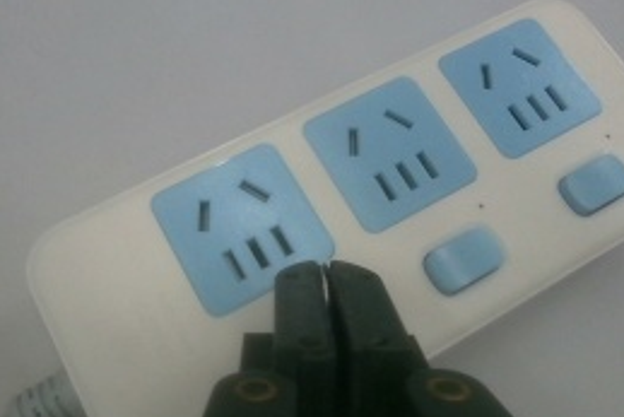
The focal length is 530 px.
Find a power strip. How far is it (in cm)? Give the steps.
Location: (478, 167)
Opposite edges: (308, 107), (419, 343)
Apparent span = √((419 − 308)² + (343 − 107)²) = 261 px
Actual span ≈ 6.5 cm
Distance from the camera = focal length × actual span ÷ apparent span = 530 × 6.5 ÷ 261 = 13.2 cm
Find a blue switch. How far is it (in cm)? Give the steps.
Location: (463, 261)
Opposite edges: (452, 240), (476, 280)
Apparent span = √((476 − 452)² + (280 − 240)²) = 47 px
Actual span ≈ 1.1 cm
Distance from the camera = focal length × actual span ÷ apparent span = 530 × 1.1 ÷ 47 = 12.4 cm
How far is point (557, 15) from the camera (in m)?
0.147
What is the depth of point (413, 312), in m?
0.122
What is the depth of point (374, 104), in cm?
13.5
